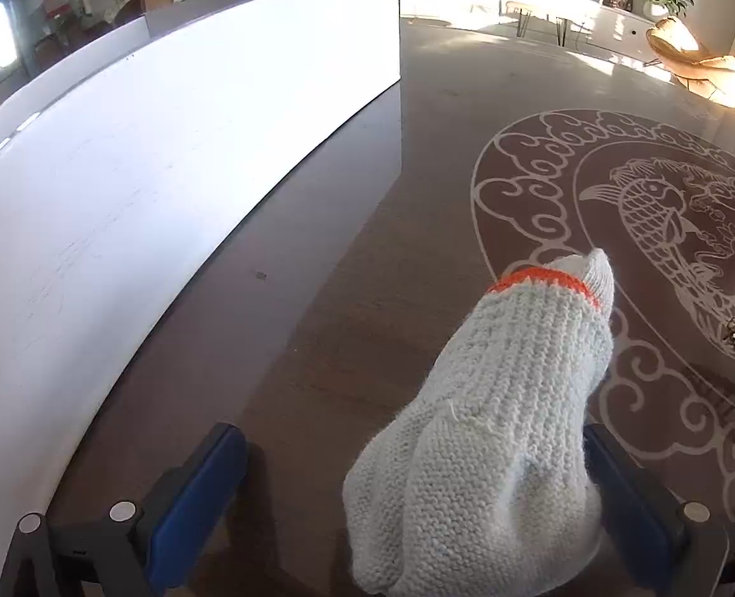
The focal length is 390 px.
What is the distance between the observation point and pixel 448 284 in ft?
0.494

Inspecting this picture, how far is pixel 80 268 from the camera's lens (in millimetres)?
113

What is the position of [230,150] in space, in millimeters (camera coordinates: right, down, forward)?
(-64, -68, 164)

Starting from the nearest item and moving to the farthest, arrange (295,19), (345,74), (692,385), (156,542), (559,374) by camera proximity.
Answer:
1. (156,542)
2. (559,374)
3. (692,385)
4. (295,19)
5. (345,74)

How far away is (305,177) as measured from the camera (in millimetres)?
207

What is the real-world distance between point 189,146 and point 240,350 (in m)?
0.087

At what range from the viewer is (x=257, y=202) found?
0.195 m

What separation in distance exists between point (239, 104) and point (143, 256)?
0.262 feet

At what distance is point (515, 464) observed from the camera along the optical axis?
6.7 cm

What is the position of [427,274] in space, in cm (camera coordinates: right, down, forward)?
(2.4, -1.0, 15.5)

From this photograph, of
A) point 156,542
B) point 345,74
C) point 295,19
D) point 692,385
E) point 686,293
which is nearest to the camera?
point 156,542

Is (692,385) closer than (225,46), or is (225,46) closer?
(692,385)

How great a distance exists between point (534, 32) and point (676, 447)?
2826 millimetres

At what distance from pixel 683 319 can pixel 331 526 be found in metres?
0.160

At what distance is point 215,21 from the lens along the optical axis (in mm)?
128

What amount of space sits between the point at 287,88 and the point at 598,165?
0.613ft

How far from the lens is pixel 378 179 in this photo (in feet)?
0.655

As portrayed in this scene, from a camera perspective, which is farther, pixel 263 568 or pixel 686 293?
pixel 686 293

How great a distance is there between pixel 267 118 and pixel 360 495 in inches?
6.85

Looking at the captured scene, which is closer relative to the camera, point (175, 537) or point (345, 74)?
point (175, 537)

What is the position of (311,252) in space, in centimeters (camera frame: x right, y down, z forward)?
(-2.4, -2.0, 16.9)

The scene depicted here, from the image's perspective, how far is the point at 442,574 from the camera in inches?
2.34

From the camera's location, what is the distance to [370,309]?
14.7cm
